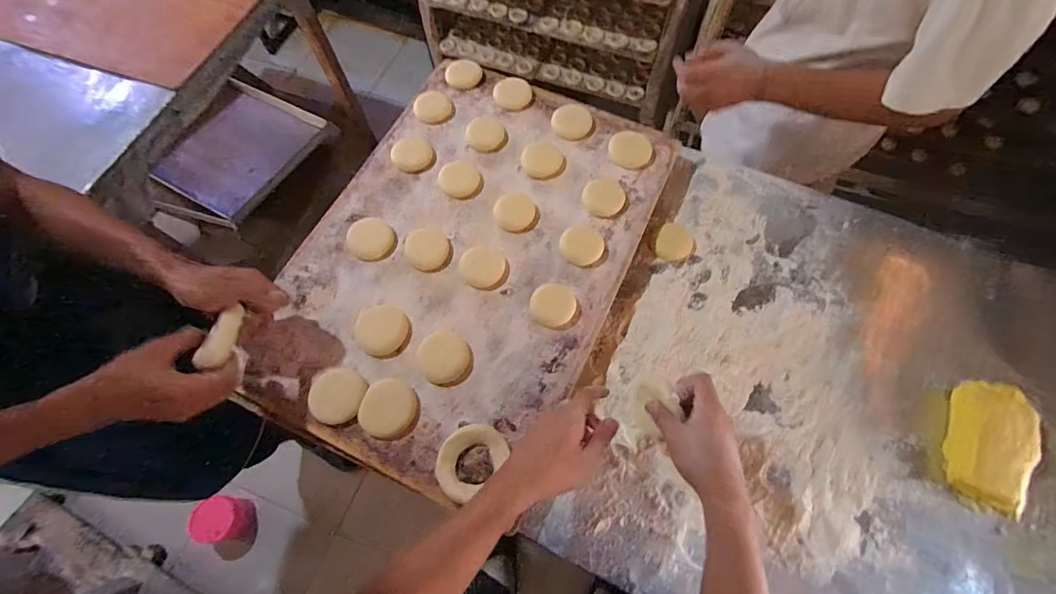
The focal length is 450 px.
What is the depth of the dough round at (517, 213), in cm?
65.0
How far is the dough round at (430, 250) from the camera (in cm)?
62.9
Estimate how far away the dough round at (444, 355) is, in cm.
56.9
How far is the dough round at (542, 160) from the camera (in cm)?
68.6
